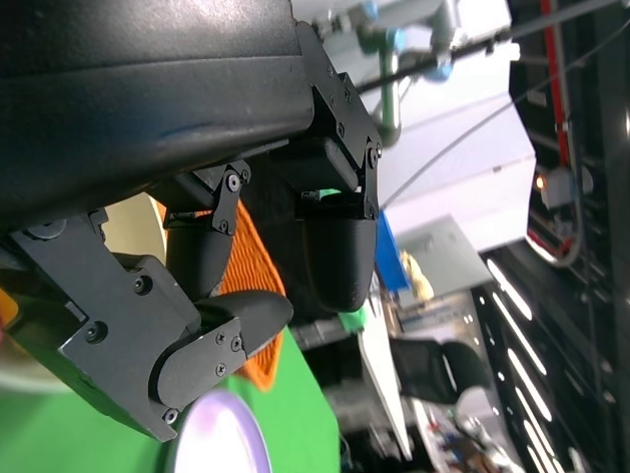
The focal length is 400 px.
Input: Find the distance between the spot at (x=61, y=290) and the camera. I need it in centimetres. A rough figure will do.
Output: 7 centimetres
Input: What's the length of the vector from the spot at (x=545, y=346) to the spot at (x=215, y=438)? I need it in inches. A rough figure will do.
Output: 210 inches
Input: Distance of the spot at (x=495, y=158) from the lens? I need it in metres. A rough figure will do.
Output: 1.97 metres
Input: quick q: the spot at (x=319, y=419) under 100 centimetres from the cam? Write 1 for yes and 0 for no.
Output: 1
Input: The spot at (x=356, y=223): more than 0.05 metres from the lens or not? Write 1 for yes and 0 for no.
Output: 1
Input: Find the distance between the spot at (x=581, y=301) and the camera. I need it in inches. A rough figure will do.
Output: 163 inches
